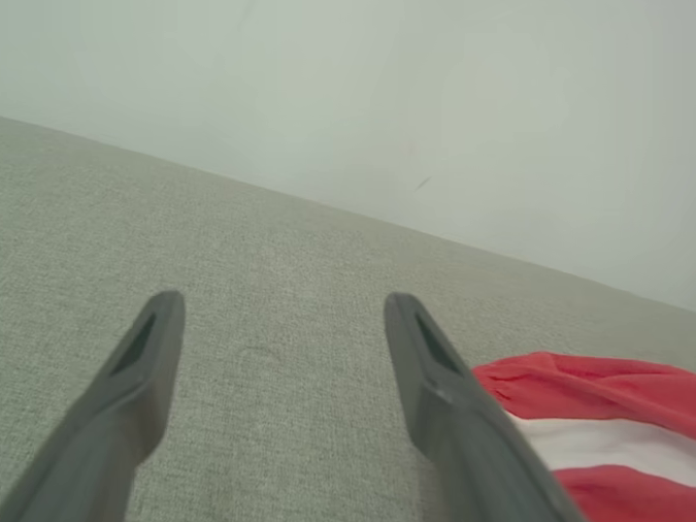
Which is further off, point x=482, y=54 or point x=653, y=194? Point x=653, y=194.
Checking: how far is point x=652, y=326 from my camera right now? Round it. Roughly 49 centimetres.
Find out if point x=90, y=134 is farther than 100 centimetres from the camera No.
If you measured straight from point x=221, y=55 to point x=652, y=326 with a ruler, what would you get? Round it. Roughly 52 centimetres.
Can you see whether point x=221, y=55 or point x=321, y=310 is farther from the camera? Point x=221, y=55.
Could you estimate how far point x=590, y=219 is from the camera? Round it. Roughly 75 centimetres.
